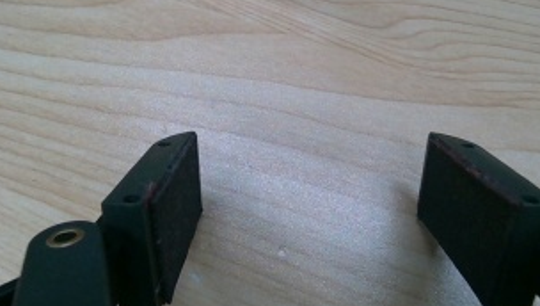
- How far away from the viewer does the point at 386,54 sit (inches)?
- 5.4 inches
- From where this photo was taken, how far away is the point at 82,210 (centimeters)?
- 11.5 centimeters
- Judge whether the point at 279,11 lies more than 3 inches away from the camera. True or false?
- True
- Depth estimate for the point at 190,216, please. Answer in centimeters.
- 8.8 centimeters
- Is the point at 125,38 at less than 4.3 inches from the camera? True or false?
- False
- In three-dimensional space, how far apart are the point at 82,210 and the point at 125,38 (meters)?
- 0.066 meters
